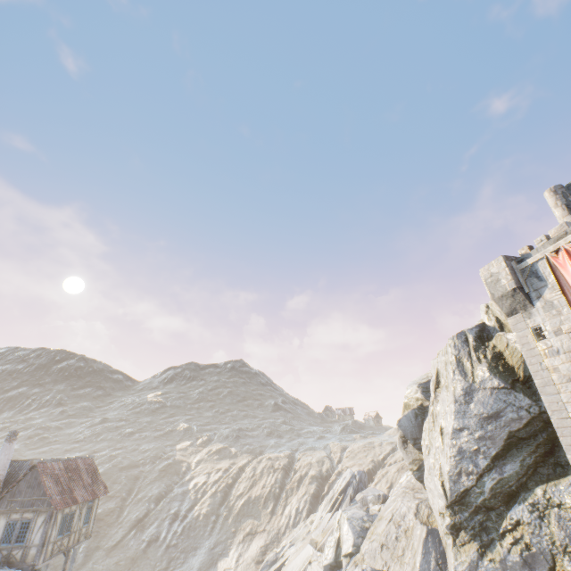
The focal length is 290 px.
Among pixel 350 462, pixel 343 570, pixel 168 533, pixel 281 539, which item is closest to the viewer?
pixel 343 570

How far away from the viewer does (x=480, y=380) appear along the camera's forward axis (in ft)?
55.4

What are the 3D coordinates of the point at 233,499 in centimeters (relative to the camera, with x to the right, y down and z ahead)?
(-857, 3508, 4688)

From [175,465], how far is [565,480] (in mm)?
63509

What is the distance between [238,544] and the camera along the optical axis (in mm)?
38281

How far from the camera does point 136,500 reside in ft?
154

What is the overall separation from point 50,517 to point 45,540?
126 centimetres

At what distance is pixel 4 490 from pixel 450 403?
33.0 metres

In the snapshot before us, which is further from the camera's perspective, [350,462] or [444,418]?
[350,462]

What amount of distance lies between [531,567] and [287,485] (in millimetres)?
42368

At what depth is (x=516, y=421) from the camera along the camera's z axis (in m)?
15.0

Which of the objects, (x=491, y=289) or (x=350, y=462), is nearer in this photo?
(x=491, y=289)

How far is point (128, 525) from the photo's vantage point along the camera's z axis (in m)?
41.7

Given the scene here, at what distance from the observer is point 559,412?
1227 cm

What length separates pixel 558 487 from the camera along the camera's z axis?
43.0ft

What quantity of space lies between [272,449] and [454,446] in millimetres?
59136

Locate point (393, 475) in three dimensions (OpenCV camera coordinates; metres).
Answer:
(15.96, 28.14, 42.38)

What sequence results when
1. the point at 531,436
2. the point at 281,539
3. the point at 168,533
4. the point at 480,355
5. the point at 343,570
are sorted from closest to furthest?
the point at 531,436, the point at 480,355, the point at 343,570, the point at 281,539, the point at 168,533

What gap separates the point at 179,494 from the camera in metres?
48.5

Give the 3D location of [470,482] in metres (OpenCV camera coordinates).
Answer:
(10.24, 10.88, 15.79)

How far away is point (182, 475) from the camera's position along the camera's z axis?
55.5m

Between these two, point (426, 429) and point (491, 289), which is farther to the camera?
point (426, 429)

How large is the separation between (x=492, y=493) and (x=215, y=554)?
126 ft
